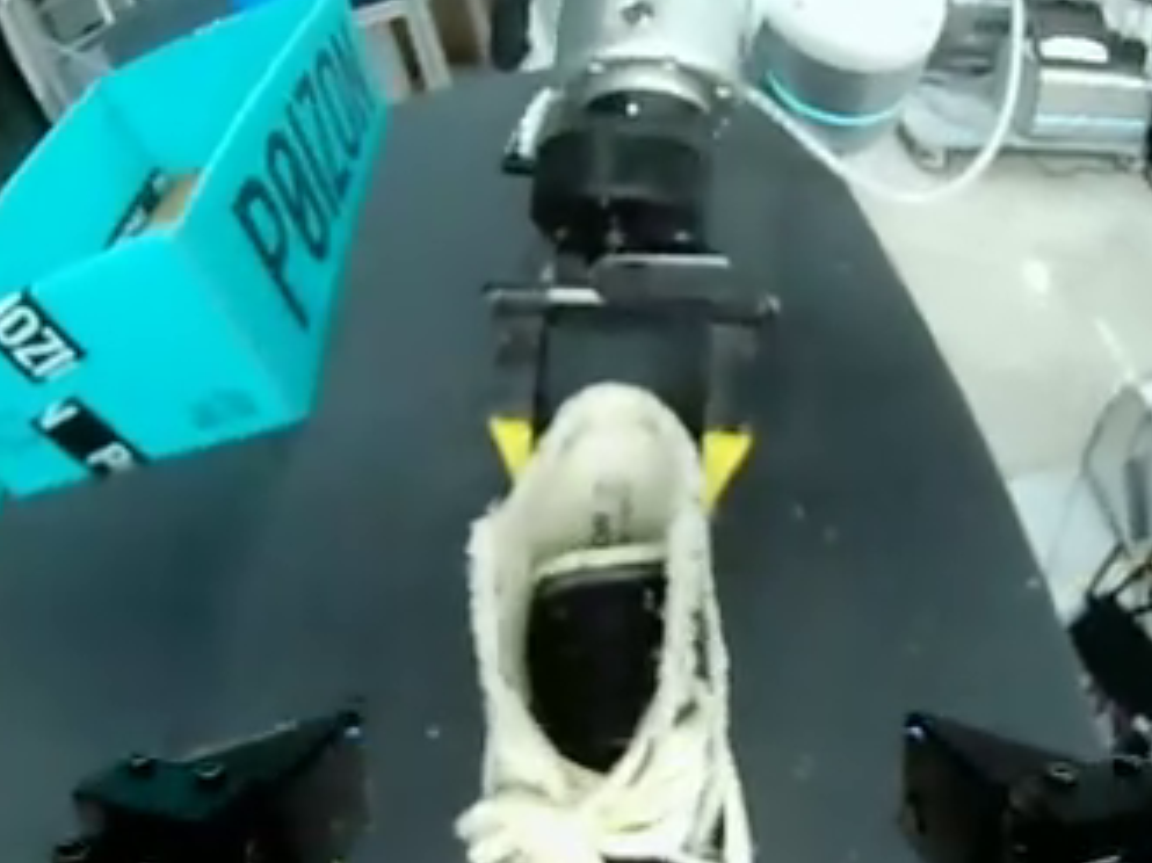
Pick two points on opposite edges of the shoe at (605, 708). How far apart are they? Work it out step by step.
Actual span ≈ 7.4 cm
Opposite edges: (489, 724), (724, 693)
Apparent span = sqrt((724 - 489)^2 + (724 - 693)^2) = 237 px
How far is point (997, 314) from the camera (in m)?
1.364
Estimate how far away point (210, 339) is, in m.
0.342
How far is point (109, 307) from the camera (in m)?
0.307
